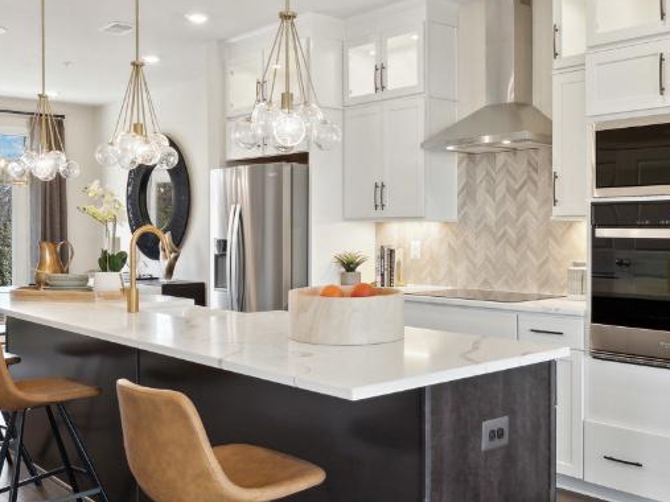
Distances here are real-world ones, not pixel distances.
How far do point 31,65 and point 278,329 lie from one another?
5.00 metres

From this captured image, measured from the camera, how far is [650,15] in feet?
11.3

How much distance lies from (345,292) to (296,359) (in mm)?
486

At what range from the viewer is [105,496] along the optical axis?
326 centimetres

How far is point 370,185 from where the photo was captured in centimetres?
519

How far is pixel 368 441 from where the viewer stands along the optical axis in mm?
2251

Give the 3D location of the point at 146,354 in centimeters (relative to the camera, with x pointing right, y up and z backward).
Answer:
(-75, -41, -317)

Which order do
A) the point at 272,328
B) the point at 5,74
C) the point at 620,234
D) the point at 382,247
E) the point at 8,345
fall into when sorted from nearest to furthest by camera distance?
the point at 272,328 → the point at 620,234 → the point at 8,345 → the point at 382,247 → the point at 5,74

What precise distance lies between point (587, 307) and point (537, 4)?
6.31 ft

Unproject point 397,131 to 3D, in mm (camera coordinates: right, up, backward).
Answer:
(394, 759, -4996)

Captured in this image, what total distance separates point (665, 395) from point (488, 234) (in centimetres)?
176

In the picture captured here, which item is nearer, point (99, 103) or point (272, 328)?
point (272, 328)

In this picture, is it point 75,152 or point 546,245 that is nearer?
point 546,245

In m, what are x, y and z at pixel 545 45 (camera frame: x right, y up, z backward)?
(1.23, 1.21, -4.61)

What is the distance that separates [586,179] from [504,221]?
1.02 m

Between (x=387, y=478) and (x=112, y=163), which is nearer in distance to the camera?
(x=387, y=478)

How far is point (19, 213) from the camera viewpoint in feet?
28.4

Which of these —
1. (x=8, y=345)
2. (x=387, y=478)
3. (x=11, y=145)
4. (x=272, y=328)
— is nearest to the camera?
(x=387, y=478)

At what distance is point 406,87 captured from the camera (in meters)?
4.95

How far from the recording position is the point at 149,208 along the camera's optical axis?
8.08 metres

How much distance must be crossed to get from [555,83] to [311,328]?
2.24m

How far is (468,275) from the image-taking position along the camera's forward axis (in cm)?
507

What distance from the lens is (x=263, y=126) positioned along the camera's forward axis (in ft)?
9.35
